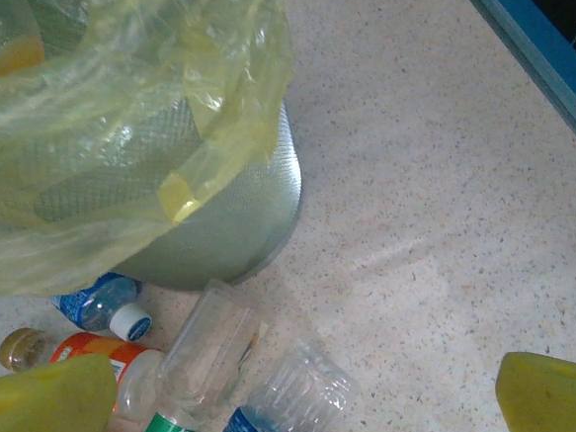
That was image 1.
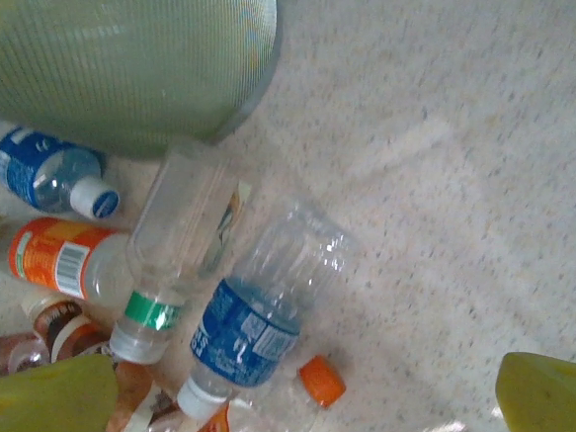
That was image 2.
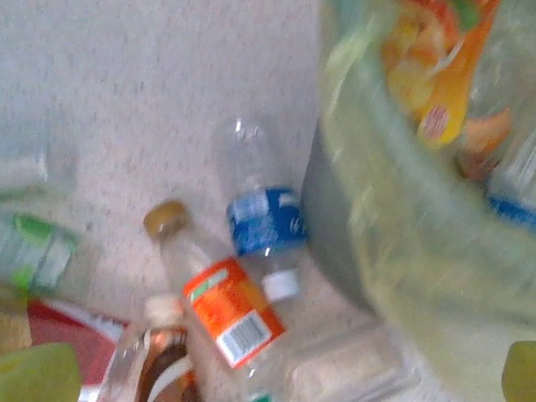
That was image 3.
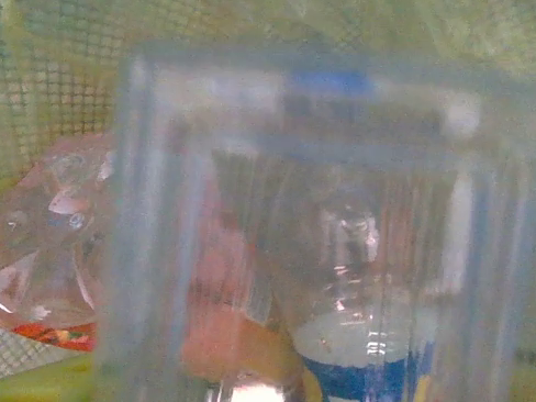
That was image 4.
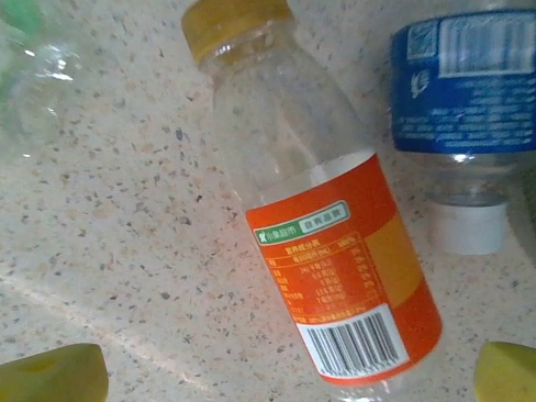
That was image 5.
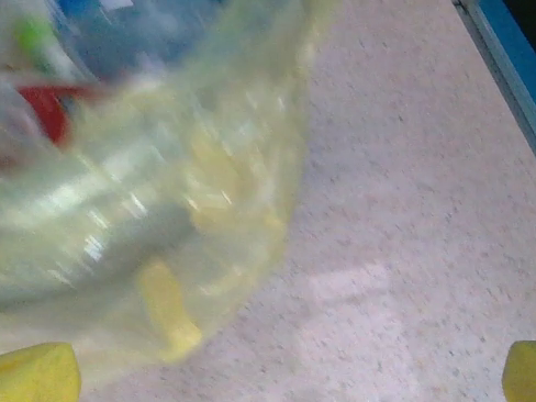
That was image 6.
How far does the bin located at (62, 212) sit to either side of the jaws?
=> left 2.2 inches
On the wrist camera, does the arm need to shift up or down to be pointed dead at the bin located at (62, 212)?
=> up
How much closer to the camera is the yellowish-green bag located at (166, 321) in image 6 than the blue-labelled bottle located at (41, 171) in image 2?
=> 5.3 inches
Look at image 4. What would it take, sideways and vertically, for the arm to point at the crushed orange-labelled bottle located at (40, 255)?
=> left 2.4 inches and up 0.6 inches
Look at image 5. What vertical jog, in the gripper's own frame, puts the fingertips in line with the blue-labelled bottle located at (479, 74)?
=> up 1.9 inches
